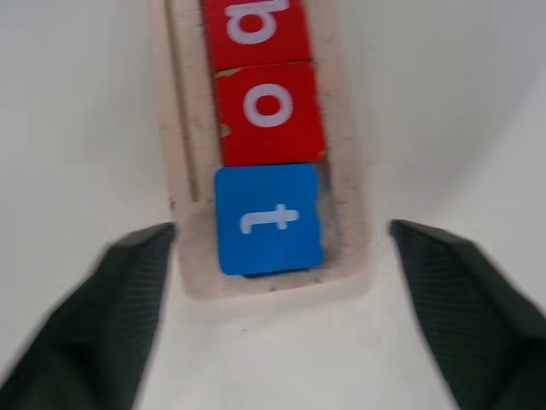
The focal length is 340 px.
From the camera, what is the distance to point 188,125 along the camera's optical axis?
4.55 inches

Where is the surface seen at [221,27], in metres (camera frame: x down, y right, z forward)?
(-0.059, -0.015, 0.111)

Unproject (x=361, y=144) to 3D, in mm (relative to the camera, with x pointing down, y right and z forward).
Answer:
(-21, 32, 115)

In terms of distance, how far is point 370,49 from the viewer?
11.8cm

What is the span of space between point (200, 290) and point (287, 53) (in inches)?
3.31

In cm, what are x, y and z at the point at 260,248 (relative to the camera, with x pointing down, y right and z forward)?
(1.4, -0.2, 10.7)

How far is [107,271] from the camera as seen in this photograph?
67 mm

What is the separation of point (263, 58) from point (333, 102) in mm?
28

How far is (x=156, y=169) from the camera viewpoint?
0.115m

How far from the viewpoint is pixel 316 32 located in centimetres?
11.5

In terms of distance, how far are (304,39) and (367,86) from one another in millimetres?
27

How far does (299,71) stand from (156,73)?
0.162 feet

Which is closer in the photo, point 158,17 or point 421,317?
point 421,317

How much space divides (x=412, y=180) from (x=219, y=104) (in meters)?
0.071

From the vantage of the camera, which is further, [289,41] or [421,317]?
[289,41]

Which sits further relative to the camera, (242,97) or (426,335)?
(242,97)

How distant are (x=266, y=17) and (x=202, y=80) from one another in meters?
0.030

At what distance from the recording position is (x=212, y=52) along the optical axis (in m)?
0.112

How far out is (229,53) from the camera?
111mm

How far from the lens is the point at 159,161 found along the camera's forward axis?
11.5cm

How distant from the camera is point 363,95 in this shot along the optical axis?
4.60 inches
